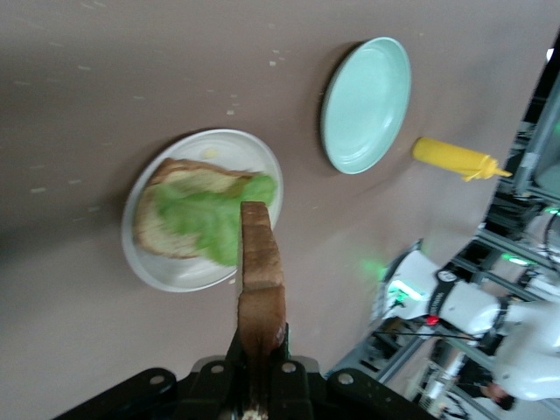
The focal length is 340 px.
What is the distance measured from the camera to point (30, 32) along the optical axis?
24.4 cm

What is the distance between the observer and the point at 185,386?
0.115m

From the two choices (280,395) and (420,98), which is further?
(420,98)

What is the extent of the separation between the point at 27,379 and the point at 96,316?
0.084 m

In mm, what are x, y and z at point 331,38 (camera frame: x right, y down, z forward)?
(63, -229, 439)

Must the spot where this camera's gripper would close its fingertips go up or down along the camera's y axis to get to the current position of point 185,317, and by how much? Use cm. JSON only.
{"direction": "down", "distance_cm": 8.1}

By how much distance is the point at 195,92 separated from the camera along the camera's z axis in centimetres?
34.7

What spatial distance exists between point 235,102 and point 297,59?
10.2 cm

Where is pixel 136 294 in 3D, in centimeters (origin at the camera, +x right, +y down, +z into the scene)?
(-17.2, 9.5, 39.8)

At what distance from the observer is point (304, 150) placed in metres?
0.495

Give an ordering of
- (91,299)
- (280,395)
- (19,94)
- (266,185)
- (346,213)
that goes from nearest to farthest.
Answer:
(280,395), (19,94), (91,299), (266,185), (346,213)

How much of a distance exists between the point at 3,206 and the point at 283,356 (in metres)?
0.278

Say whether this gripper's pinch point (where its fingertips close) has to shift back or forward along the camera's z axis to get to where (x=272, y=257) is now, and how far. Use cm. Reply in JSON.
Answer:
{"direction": "back", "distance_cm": 2.3}

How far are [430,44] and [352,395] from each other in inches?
26.03

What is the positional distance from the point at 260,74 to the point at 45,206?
257 millimetres

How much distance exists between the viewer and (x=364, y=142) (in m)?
0.574

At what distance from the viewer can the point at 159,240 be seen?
361mm

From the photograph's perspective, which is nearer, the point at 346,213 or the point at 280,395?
the point at 280,395

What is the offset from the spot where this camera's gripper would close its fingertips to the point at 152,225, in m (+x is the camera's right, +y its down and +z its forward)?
(-0.124, -0.050, 0.185)

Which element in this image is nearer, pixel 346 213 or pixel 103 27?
pixel 103 27

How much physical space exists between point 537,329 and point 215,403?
0.912 metres

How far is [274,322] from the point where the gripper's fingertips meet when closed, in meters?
0.047

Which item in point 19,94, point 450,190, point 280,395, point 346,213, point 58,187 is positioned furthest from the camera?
point 450,190

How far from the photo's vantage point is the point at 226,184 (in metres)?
0.397

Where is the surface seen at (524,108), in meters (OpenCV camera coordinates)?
(0.860, -0.377, 1.196)

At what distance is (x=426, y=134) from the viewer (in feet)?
2.436

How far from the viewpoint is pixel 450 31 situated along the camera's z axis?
630mm
